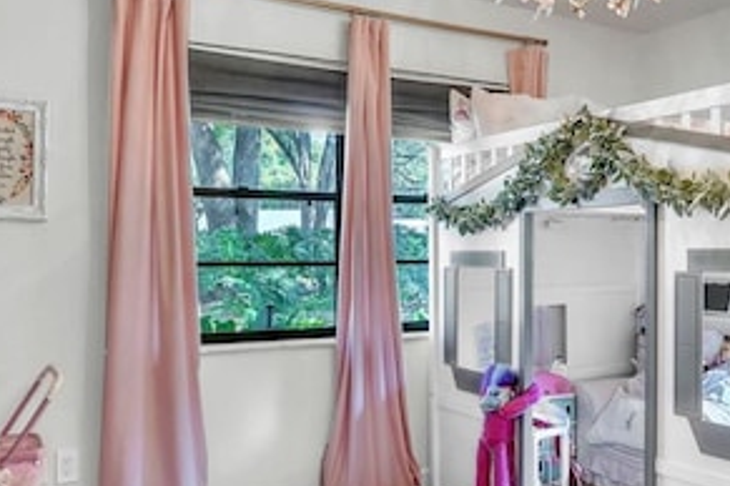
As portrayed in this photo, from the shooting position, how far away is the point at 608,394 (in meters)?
3.56

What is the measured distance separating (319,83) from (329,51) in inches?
7.0

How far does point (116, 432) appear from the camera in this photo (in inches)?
122

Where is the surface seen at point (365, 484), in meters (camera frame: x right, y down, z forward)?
(0.01, 1.18, 3.60)

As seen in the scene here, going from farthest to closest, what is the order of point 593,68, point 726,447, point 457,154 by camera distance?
point 593,68 → point 457,154 → point 726,447

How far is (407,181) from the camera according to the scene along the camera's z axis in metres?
4.08

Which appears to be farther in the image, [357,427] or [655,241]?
[357,427]

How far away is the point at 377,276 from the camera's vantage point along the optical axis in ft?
11.8

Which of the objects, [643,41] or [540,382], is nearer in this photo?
[540,382]

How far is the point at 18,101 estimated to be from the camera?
3142 mm

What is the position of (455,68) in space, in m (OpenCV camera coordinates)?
(0.50, -0.93, 4.07)

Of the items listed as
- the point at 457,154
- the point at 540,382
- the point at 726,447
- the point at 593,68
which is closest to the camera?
the point at 726,447

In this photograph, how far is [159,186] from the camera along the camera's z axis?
323cm

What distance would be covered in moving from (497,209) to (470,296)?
20.3 inches

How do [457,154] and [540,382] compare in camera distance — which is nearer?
[540,382]

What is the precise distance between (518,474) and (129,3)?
2608 mm

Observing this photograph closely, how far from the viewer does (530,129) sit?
10.8ft

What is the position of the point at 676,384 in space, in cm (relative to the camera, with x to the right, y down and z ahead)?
(109, 50, 253)

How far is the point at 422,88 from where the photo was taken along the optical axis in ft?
12.9

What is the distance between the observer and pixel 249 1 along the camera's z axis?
3581mm

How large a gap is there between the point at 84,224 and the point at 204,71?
864 mm

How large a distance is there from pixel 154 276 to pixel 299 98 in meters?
1.10

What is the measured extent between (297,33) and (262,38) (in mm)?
180
